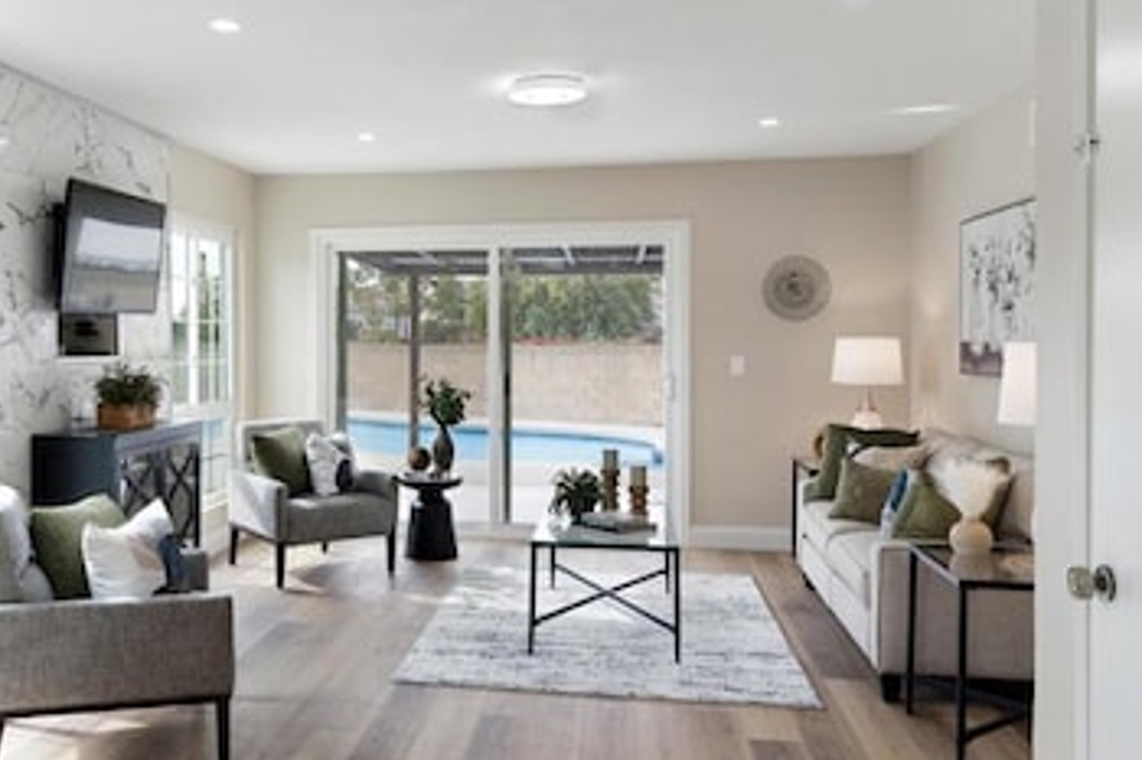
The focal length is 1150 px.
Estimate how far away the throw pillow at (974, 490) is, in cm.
462.5
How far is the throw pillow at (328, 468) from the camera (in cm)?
646.1
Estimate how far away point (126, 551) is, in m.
3.494
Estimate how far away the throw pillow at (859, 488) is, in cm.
539.1
